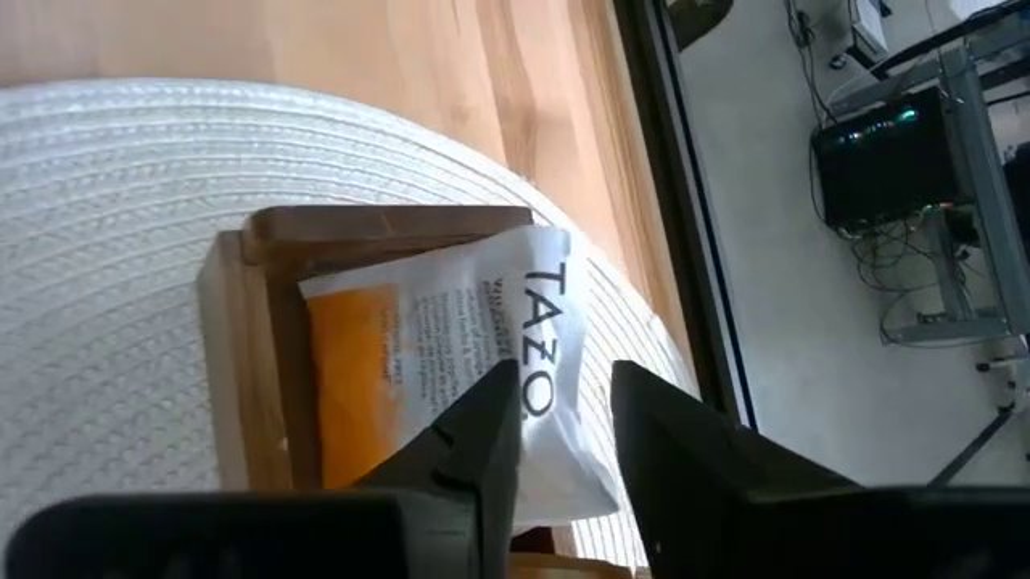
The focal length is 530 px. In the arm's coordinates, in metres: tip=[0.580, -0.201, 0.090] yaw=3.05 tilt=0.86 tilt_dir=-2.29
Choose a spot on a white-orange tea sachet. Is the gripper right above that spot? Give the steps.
White-orange tea sachet: pixel (427, 378)
Spot straight below the gripper: (569, 383)
Error right in the image ≈ -0.028 m
Error up in the image ≈ 0.000 m
Image right, in the arm's axes = (cos(yaw), sin(yaw)) = (cos(3.05), sin(3.05)) = (-0.996, 0.091)
Image up, in the arm's axes = (-sin(yaw), cos(yaw)) = (-0.091, -0.996)
Move = error right × image right + error up × image up = -0.028 × (-0.996, 0.091) + 0.000 × (-0.091, -0.996) = (0.028, -0.003) m
New position = tip + move = (0.580, -0.201) + (0.028, -0.003) = (0.608, -0.204) m
Distance to move = √(0.028² + (-0.003)²) = 0.028 m
Lined up (within 0.02 m)? 0.028 ≥ 0.02, so no
